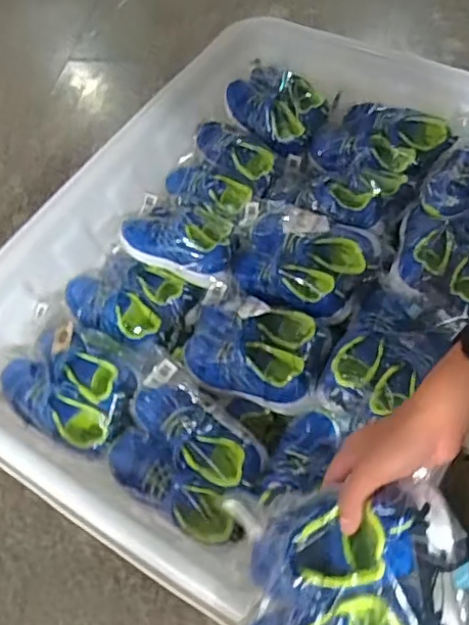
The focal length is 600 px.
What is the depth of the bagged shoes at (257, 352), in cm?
93.1
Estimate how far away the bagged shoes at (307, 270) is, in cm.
100.7
